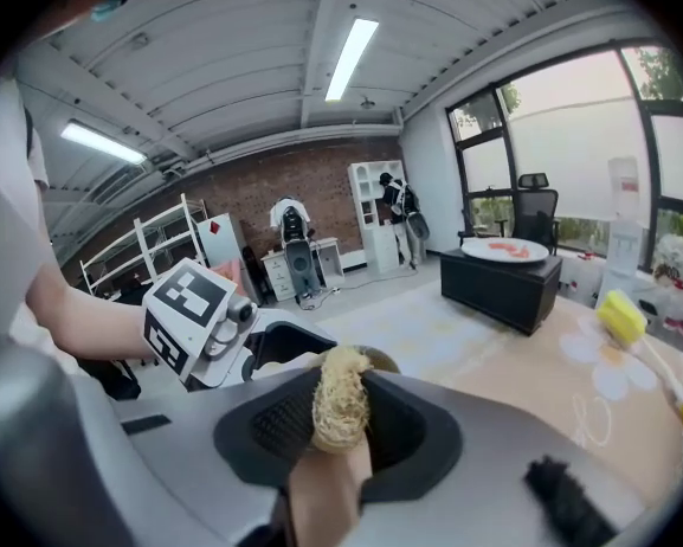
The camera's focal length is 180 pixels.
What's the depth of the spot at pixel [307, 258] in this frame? 89.7 inches
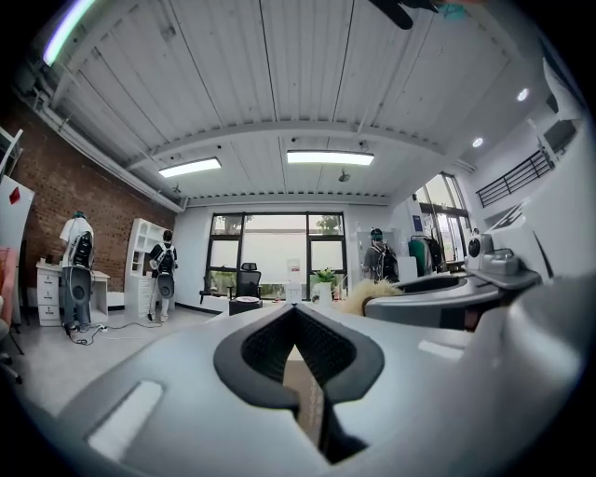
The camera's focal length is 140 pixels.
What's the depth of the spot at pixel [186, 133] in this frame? 60.5 inches
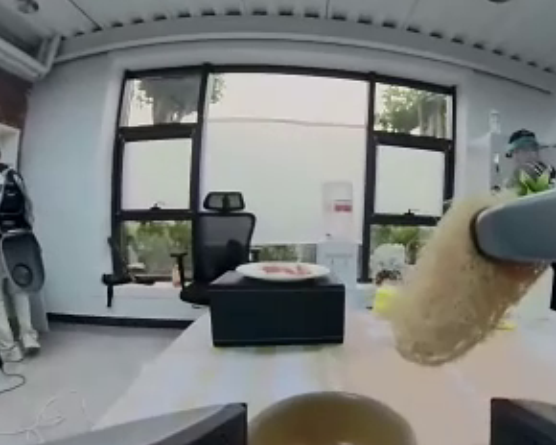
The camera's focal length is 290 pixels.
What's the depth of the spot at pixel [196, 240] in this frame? 102.5 inches
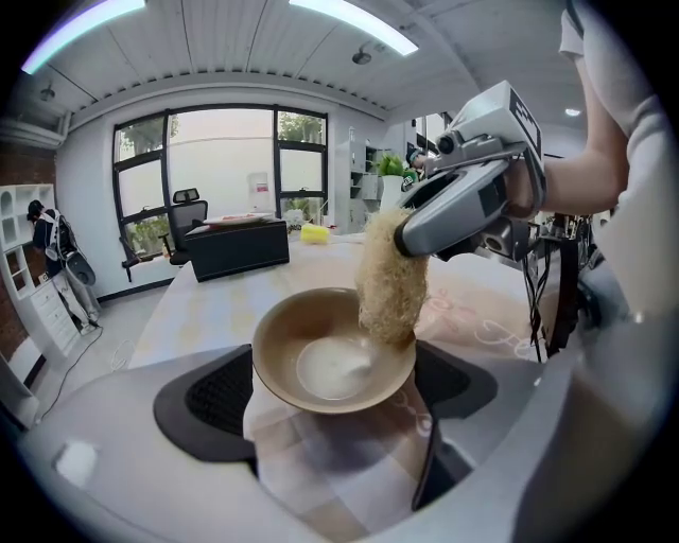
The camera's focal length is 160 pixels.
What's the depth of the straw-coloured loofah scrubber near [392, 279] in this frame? 3.9 inches
